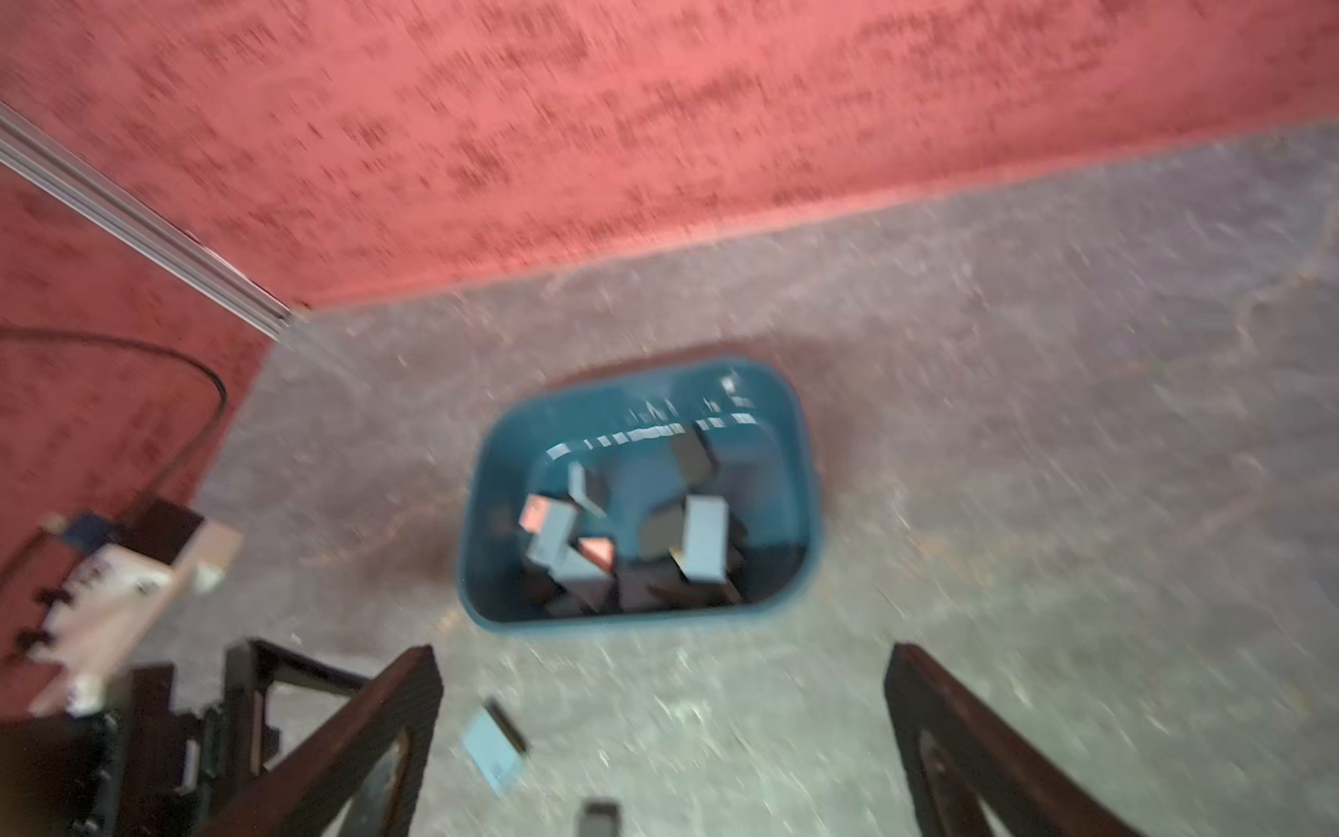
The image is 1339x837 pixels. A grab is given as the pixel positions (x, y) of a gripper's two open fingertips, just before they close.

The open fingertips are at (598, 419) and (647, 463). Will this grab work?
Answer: No

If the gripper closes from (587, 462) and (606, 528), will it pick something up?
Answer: Yes

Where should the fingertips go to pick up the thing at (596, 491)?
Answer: [[568, 533], [621, 460]]

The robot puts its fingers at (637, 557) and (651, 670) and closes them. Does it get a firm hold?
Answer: Yes

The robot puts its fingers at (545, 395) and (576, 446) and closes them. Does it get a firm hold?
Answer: Yes

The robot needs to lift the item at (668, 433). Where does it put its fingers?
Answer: [[648, 513], [648, 654]]

